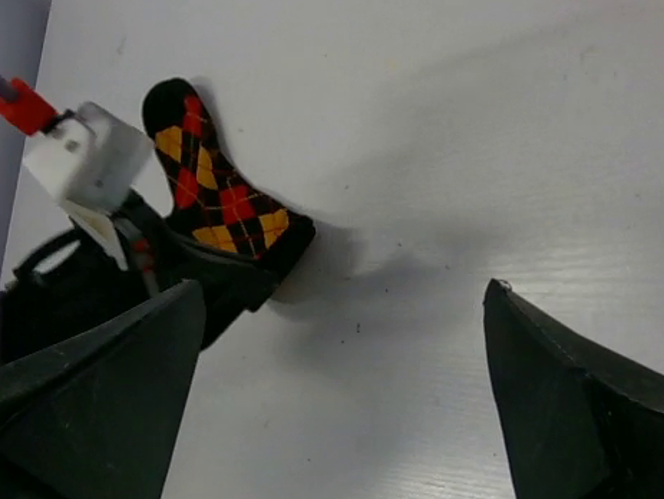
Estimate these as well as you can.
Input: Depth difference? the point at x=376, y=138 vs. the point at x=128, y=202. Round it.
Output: approximately 4 in
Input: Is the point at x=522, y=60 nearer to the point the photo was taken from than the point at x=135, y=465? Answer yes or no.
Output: no
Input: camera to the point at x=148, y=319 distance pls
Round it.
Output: approximately 5 in
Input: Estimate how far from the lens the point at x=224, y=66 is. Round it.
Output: approximately 21 in
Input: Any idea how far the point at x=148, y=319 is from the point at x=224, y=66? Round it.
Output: approximately 19 in
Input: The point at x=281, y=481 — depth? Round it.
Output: approximately 16 in
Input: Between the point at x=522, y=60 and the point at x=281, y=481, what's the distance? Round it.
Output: approximately 13 in
